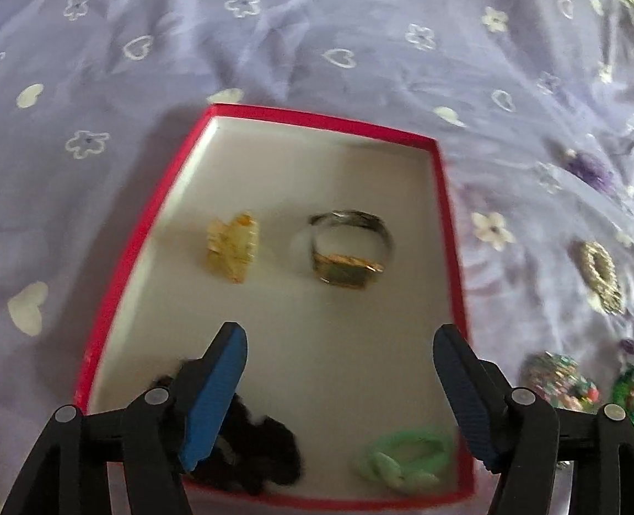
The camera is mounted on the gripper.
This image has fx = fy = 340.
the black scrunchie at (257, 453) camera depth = 145 mm
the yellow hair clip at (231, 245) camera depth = 208 mm
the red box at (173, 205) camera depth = 240 mm
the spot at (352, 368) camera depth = 195 mm
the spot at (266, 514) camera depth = 141 mm
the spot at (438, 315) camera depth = 215 mm
